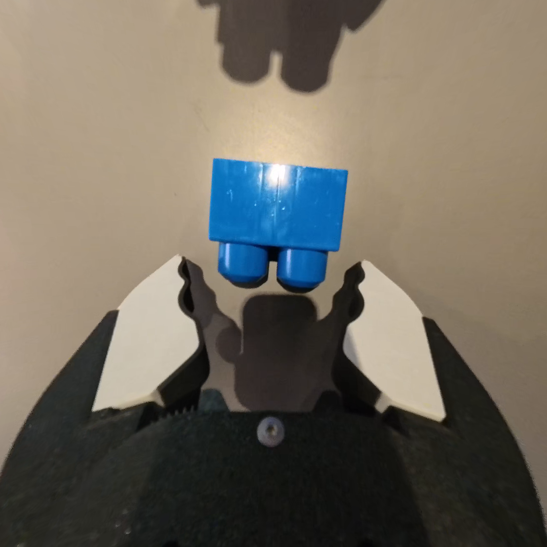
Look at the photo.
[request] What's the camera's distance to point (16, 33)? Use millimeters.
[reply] 129
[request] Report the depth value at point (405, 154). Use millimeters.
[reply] 134
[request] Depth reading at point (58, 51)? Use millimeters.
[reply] 130
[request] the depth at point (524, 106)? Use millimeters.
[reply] 131
